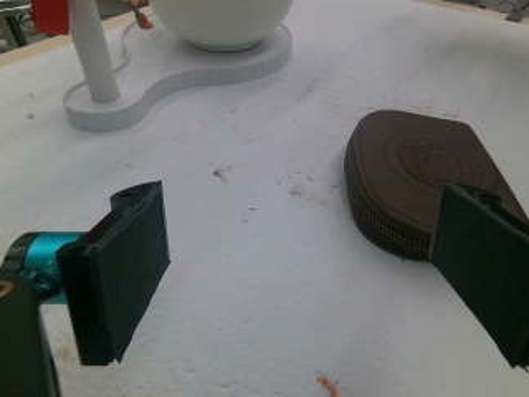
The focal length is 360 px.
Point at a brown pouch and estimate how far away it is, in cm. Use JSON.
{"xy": [412, 153], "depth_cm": 20.8}
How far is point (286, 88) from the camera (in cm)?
31.7
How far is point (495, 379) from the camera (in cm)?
14.6
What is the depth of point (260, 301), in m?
0.17
